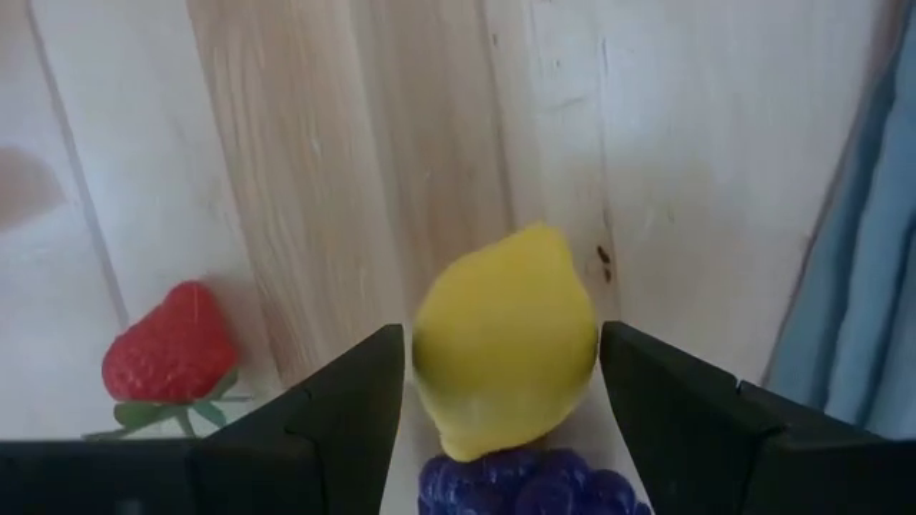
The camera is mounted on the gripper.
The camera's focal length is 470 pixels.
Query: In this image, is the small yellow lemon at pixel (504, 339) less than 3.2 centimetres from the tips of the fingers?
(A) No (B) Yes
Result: (B)
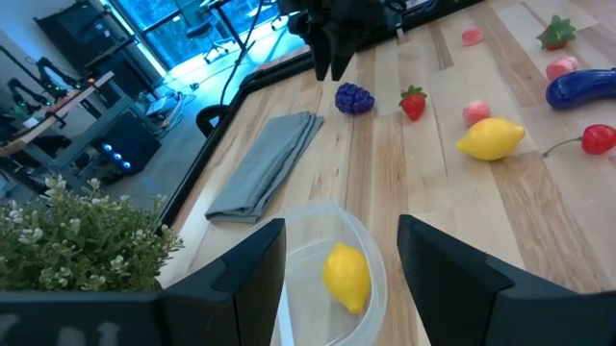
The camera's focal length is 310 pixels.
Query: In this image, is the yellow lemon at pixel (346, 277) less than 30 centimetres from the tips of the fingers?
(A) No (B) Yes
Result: (B)
